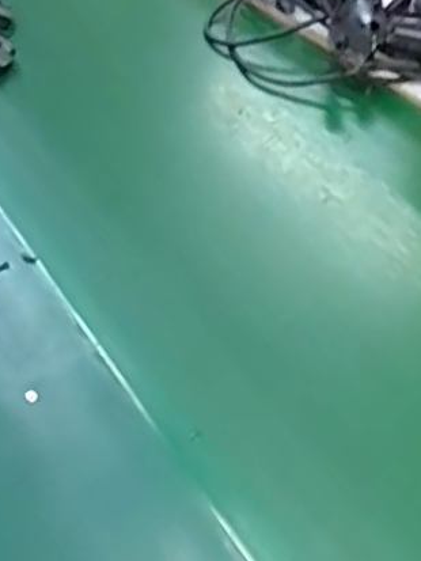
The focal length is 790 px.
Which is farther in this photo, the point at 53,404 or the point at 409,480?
the point at 409,480

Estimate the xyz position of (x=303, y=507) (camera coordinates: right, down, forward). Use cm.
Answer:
(10.6, 25.5, 91.3)

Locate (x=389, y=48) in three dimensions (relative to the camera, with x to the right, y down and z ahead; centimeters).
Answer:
(18.0, -23.4, 76.9)

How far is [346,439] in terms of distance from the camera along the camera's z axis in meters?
0.894

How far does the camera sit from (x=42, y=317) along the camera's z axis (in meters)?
0.538

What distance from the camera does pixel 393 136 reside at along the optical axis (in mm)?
757

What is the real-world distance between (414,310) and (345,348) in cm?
8.6

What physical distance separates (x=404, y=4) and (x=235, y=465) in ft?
1.821

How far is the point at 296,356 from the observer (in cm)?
87.3

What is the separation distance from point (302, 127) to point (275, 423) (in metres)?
0.346

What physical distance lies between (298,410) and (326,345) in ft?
0.269

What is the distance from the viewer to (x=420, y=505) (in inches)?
35.23

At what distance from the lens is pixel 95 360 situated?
0.513 metres

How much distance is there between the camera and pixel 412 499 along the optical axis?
0.896m

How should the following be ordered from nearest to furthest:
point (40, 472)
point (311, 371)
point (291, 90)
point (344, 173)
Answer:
point (40, 472), point (344, 173), point (291, 90), point (311, 371)

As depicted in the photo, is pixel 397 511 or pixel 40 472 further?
pixel 397 511

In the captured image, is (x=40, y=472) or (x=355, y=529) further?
(x=355, y=529)

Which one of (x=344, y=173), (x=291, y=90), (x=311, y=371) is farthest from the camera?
(x=311, y=371)

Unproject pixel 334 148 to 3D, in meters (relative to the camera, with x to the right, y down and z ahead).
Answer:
(0.113, -0.120, 0.704)

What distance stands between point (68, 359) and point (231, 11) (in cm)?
54.1

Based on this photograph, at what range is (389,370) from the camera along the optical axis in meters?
0.871

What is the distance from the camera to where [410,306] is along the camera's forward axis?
849mm

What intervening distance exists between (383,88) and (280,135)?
0.129 metres
